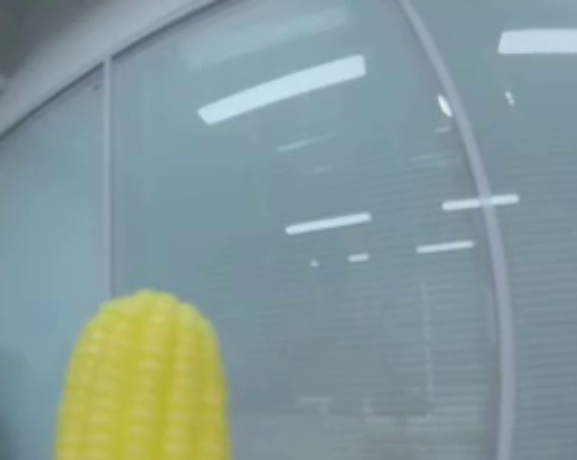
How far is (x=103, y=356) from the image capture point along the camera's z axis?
0.08m

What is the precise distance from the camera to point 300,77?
3.499 feet

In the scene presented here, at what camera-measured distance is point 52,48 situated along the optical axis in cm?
153.9

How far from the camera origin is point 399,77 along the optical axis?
99.3 cm

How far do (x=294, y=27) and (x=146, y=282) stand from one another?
3.135ft

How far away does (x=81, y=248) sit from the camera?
1.10m

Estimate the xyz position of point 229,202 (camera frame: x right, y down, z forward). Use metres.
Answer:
(-0.166, -0.083, 1.003)

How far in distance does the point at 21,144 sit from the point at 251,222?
137.1 centimetres

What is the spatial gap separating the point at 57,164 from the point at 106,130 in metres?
0.31

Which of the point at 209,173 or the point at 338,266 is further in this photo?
the point at 209,173

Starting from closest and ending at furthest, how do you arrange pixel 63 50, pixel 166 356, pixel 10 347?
pixel 166 356 → pixel 10 347 → pixel 63 50

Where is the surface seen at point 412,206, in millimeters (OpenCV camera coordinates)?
(299, -61, 887)

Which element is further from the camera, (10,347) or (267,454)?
(10,347)

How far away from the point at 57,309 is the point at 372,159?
3.863 ft

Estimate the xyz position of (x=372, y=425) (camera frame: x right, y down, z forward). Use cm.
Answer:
(22.6, 43.3, 74.9)

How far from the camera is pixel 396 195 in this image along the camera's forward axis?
0.90 metres

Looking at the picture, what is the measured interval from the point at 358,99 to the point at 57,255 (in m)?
1.18

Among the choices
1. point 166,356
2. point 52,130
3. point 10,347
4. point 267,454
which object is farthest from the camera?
point 52,130

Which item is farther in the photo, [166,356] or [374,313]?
[374,313]

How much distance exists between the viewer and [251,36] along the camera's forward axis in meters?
1.16

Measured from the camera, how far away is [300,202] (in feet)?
3.12

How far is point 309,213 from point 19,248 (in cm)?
126.6

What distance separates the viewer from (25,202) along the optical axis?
1271 mm
